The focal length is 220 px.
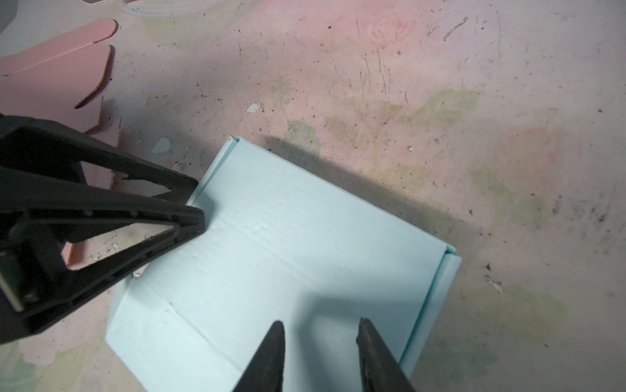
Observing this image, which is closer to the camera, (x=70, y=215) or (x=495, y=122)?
(x=70, y=215)

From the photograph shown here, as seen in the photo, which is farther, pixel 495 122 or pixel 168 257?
pixel 495 122

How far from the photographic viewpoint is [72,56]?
0.291m

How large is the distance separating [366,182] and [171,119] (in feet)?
0.686

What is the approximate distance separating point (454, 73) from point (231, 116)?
0.653ft

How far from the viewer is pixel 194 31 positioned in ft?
0.847

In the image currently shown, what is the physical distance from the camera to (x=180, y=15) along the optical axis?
0.891 ft

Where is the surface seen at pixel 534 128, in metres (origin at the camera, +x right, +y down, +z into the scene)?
(0.153, -0.051, 0.156)

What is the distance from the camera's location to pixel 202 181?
0.146m

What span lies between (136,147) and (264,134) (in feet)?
0.467

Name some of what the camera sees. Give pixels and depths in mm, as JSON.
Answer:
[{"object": "lid", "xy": [288, 254], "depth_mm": 121}]

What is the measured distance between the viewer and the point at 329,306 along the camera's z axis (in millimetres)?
110

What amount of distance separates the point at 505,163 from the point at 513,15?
0.127 m

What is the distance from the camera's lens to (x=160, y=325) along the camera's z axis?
12.2 centimetres

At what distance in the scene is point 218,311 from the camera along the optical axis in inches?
4.65

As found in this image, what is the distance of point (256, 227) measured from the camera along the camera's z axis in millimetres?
130

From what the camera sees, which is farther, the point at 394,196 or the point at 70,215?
the point at 394,196

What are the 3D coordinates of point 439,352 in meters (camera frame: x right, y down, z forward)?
(0.073, 0.083, 0.134)
